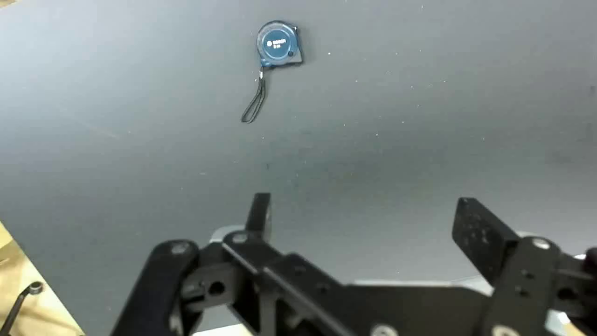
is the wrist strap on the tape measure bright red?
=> No, it's black.
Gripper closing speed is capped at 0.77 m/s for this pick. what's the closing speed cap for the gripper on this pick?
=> The gripper closing speed is capped at 0.77 m/s.
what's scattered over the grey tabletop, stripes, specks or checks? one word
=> Specks
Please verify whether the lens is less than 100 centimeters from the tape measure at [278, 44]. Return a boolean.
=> True
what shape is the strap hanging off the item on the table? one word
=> Loop
